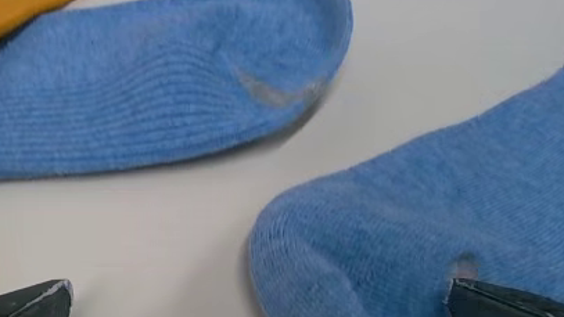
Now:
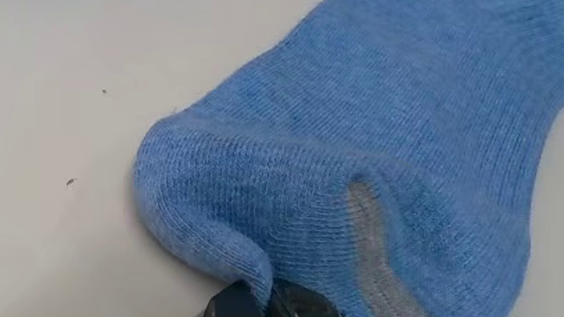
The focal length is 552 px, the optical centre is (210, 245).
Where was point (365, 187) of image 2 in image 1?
moved
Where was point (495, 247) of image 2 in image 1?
out of view
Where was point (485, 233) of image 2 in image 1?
out of view
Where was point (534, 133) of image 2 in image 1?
out of view
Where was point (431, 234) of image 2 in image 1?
out of view
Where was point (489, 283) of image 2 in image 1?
out of view
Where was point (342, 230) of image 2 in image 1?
moved
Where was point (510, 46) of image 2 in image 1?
out of view
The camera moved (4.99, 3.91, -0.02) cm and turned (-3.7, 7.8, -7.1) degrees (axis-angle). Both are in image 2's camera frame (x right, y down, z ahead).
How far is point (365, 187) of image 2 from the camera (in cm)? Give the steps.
In image 1: it moved, so can't triangulate
Depth ≈ 9.9 cm
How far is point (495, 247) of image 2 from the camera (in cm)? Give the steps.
In image 1: out of view, so can't triangulate
Depth ≈ 10.8 cm
